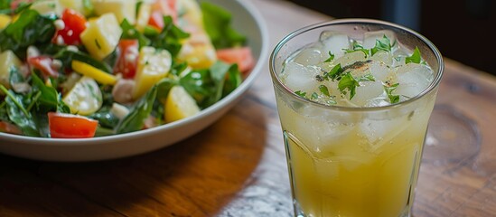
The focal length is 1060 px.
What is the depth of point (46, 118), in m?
0.631
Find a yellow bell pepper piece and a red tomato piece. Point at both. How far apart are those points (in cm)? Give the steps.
Yellow bell pepper piece: pixel (94, 72), depth ≈ 64.9 cm
Red tomato piece: pixel (70, 126), depth ≈ 61.4 cm
Offset across the image ≈ 3.3 cm
Depth offset = 64.9 - 61.4 = 3.5 cm
Distance = √(offset across the image² + depth offset²) = √(3.3² + 3.5²) = 4.8 cm
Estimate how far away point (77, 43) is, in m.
0.665
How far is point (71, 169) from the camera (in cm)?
63.5
